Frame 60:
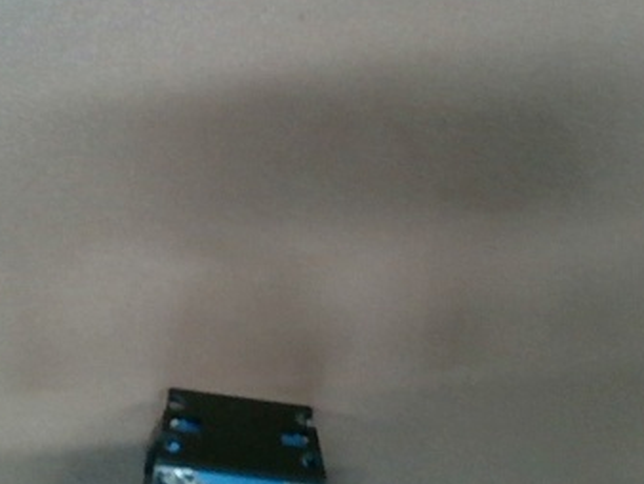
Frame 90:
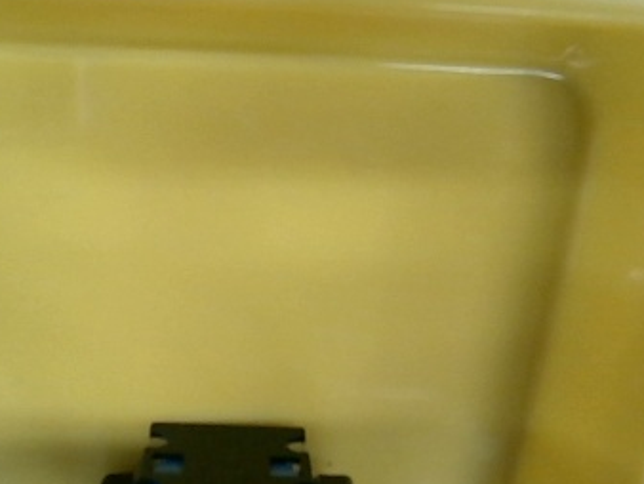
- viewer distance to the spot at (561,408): 16 cm
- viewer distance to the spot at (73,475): 16 cm
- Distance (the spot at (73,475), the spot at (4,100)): 8 cm
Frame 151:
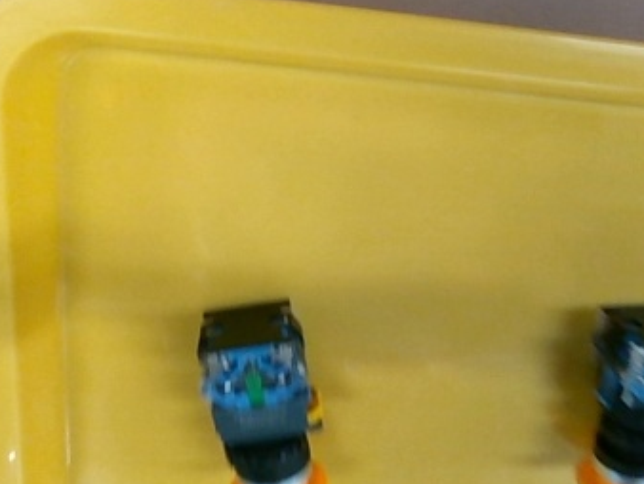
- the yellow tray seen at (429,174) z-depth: 25 cm
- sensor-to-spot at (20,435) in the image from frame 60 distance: 16 cm
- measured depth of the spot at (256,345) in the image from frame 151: 25 cm
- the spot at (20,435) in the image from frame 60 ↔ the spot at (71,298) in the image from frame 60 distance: 4 cm
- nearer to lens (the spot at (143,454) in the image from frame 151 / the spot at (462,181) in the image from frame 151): The spot at (462,181) in the image from frame 151
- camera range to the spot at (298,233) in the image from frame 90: 14 cm
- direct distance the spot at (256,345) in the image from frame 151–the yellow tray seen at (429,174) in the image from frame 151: 8 cm
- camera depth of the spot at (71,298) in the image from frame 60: 15 cm
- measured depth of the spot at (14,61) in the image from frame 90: 12 cm
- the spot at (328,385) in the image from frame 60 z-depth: 16 cm
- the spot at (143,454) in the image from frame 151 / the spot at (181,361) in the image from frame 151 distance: 5 cm
